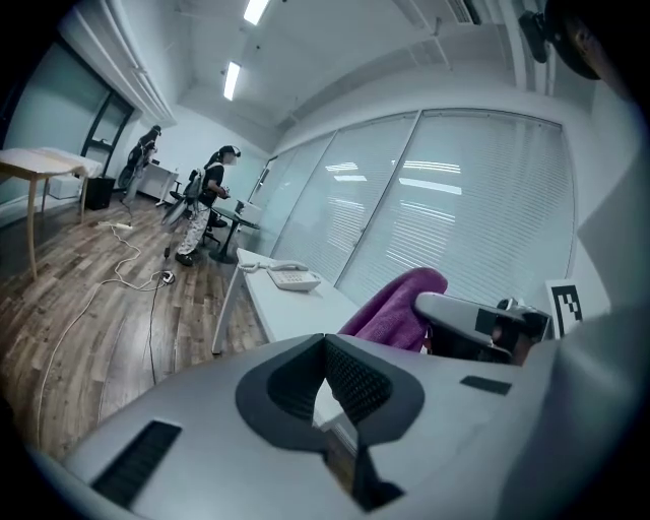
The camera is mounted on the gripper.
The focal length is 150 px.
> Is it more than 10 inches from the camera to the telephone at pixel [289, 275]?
yes
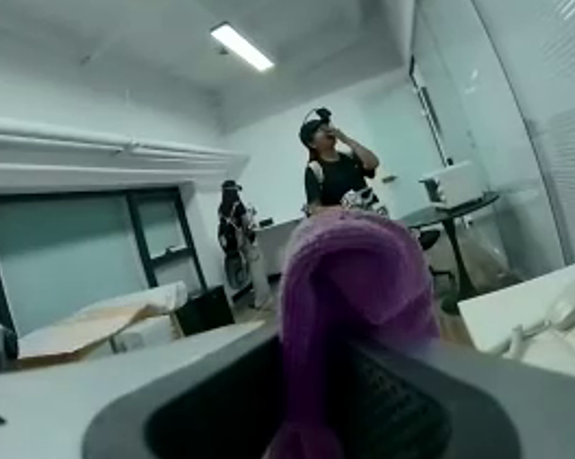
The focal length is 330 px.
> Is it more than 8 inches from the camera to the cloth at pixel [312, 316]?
no
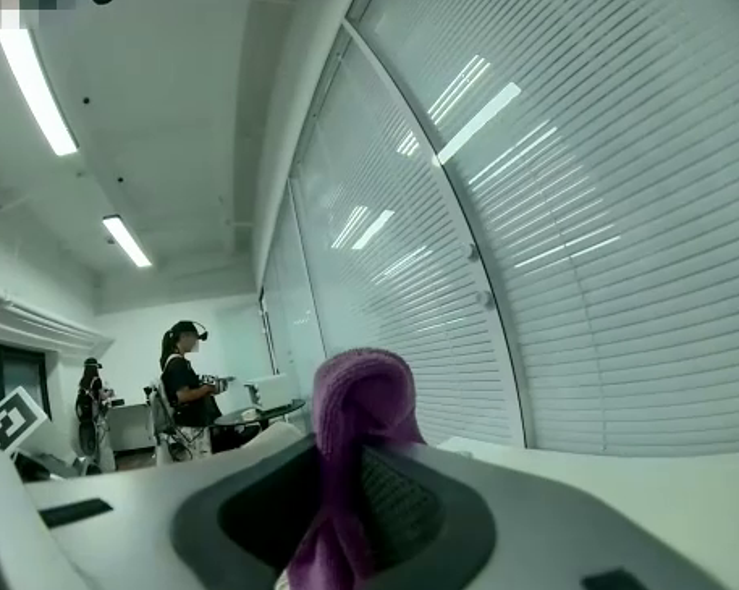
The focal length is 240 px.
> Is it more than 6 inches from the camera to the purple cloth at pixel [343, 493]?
no
